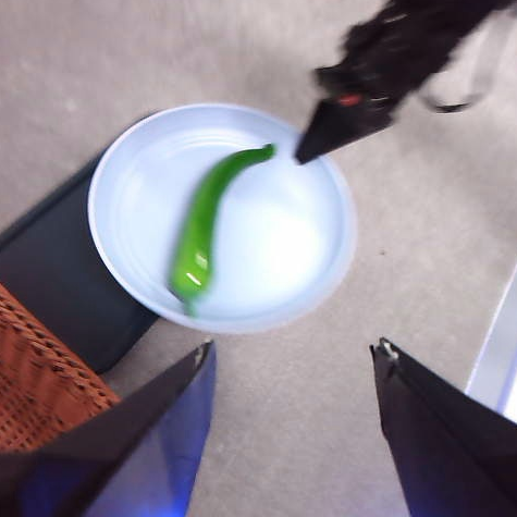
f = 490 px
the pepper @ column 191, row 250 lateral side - left
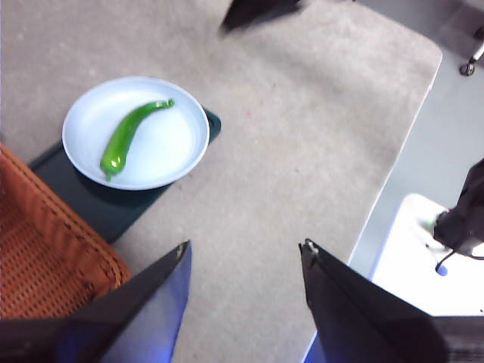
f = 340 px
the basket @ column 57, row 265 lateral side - left
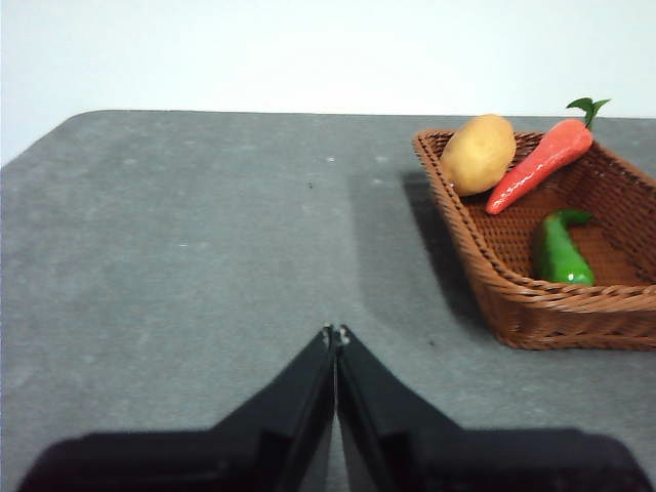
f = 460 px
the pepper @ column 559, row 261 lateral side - right
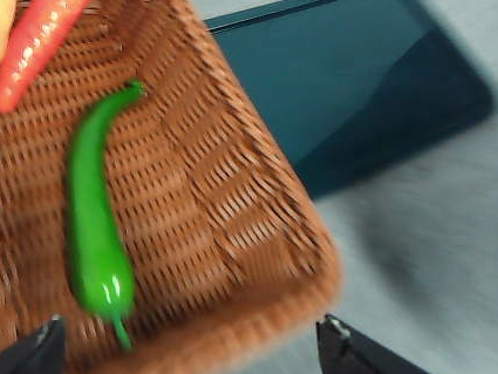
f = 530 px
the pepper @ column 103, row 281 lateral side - left
